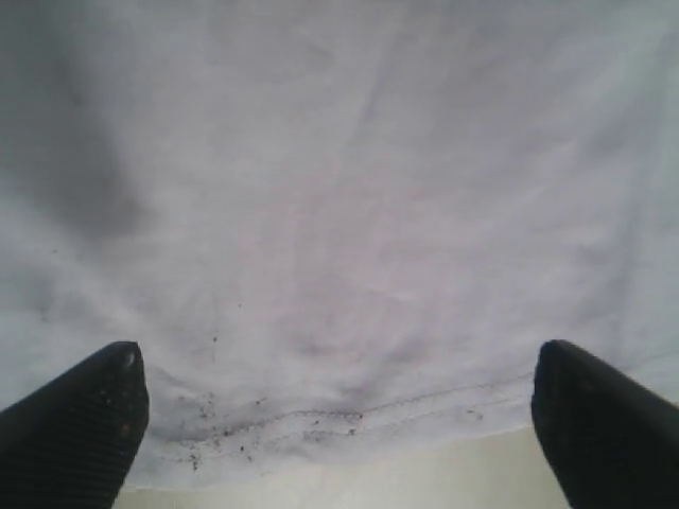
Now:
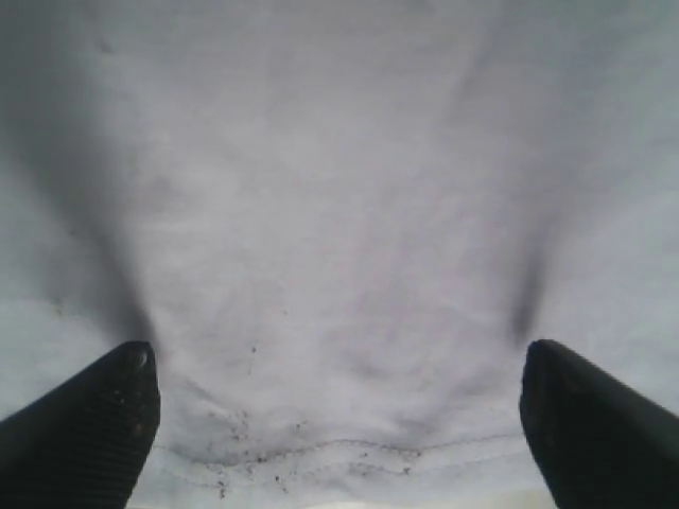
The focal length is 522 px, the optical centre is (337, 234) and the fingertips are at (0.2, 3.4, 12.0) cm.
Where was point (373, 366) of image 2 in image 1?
[317, 345]
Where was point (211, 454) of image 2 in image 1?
[184, 431]
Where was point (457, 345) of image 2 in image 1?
[385, 320]
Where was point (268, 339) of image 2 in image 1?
[227, 329]
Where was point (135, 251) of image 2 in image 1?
[109, 263]
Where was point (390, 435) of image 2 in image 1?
[336, 402]
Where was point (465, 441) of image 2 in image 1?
[399, 402]
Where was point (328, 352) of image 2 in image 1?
[278, 336]
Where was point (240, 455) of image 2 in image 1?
[209, 430]
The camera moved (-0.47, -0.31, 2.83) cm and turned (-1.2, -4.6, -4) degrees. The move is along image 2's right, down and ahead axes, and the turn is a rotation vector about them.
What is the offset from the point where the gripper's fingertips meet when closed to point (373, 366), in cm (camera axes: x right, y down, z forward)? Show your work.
In image 1: (317, 345)
Lens distortion: small
Corrected for the turn = (317, 345) rotated by (1.2, 4.6, 4) degrees = (352, 333)
Shift in y = 333 - 366 = -33 px
Pixels from centre = 333 - 234 = 99 px
Depth = (focal length * move down - pixels from centre * move ahead) / shift = (522 * (-0.31) - 99 * 2.83) / (-33) = (-161.82 - 280.17) / (-33) = -441.99 / (-33) = 13.4 cm
Right of the camera = (x - centre x) * depth / focal length = (373 - 337) * 13.4 / 522 = 0.9 cm
Down from the camera = (y - centre y) * depth / focal length = (366 - 234) * 13.4 / 522 = 3.4 cm
Offset = (right, down, depth) - fingertips = (0.9, 3.4, 13.4) - (0.2, 3.4, 12.0) = (0.7, 0.0, 1.4) cm
Between the fingers? maybe
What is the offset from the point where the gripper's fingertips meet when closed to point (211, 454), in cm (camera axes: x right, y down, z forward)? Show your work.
In image 1: (184, 431)
Lens distortion: small
Corrected for the turn = (184, 431) rotated by (1.2, 4.6, 4) degrees = (217, 405)
Shift in y = 405 - 454 = -49 px
Pixels from centre = 405 - 234 = 171 px
Depth = (focal length * move down - pixels from centre * move ahead) / shift = (522 * (-0.31) - 171 * 2.83) / (-49) = (-161.82 - 483.93) / (-49) = -645.75 / (-49) = 13.2 cm
Right of the camera = (x - centre x) * depth / focal length = (211 - 337) * 13.2 / 522 = -3.2 cm
Down from the camera = (y - centre y) * depth / focal length = (454 - 234) * 13.2 / 522 = 5.6 cm
Offset = (right, down, depth) - fingertips = (-3.2, 5.6, 13.2) - (0.2, 3.4, 12.0) = (-3.4, 2.2, 1.2) cm
Between the fingers? no
